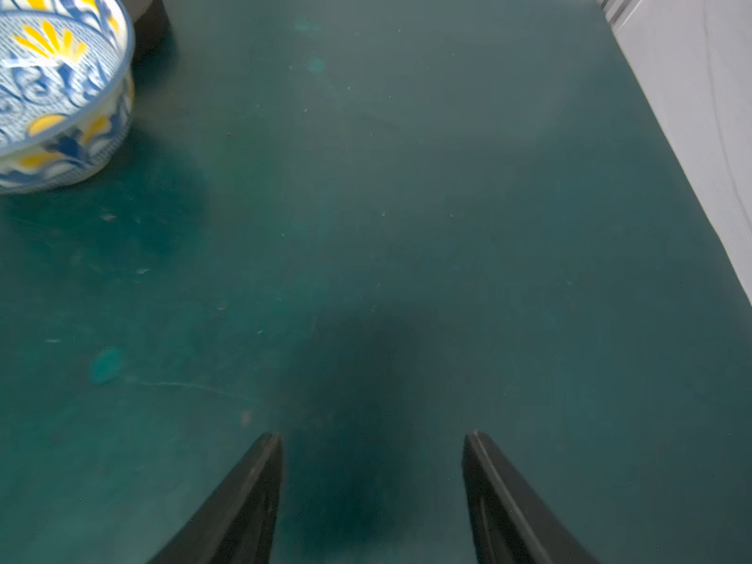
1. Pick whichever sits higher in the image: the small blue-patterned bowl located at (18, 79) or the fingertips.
the small blue-patterned bowl located at (18, 79)
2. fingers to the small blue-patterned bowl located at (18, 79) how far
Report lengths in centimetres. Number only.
26.8
